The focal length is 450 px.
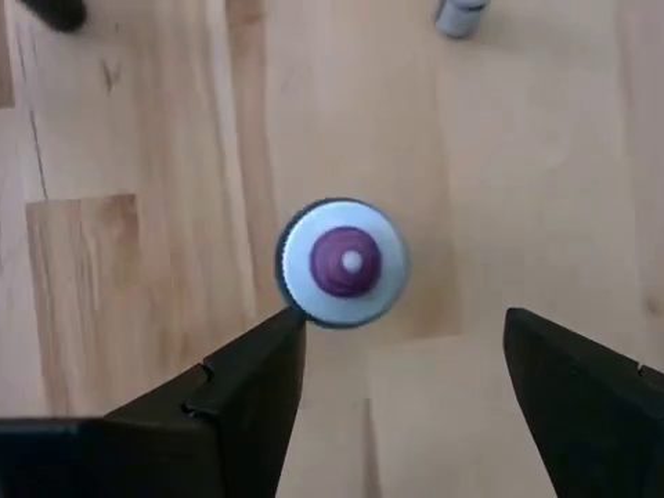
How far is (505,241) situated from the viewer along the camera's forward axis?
0.624 feet

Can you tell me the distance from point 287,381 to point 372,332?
10.0 cm

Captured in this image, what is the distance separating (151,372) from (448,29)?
0.190 metres

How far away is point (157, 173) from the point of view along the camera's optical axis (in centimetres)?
19.0

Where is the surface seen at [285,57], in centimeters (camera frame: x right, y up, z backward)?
(-1.9, 8.1, -19.2)

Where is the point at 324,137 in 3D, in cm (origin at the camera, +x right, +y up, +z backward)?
(-0.3, 4.7, -19.1)

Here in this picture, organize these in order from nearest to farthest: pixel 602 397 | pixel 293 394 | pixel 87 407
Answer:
pixel 602 397, pixel 293 394, pixel 87 407

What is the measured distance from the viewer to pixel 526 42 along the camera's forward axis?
19.2cm

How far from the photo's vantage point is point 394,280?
97mm

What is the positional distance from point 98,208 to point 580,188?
0.204m

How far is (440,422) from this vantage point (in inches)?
7.39

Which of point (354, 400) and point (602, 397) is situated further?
point (354, 400)

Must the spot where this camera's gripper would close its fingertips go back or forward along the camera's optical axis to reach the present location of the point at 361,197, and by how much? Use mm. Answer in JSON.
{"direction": "forward", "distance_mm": 82}

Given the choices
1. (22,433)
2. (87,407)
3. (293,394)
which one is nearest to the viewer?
(22,433)

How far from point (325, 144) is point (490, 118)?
0.073 m

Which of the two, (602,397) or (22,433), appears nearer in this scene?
(22,433)

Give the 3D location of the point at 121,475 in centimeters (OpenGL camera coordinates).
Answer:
(-2.0, -2.2, -4.4)

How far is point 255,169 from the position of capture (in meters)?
0.190

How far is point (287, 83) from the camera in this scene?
7.53 inches

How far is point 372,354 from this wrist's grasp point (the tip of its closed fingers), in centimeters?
8.4

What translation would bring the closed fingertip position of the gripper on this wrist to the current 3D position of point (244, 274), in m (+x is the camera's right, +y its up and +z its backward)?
(-0.056, 0.009, -0.081)

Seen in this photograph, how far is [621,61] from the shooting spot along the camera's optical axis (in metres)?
0.192

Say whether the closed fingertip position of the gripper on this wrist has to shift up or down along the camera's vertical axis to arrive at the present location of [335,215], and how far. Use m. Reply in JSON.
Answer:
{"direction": "up", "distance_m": 0.028}

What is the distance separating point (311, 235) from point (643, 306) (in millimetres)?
173

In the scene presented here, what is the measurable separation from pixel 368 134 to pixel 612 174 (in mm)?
111

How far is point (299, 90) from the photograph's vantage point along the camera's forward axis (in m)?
0.191

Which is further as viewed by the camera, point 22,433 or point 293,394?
point 293,394
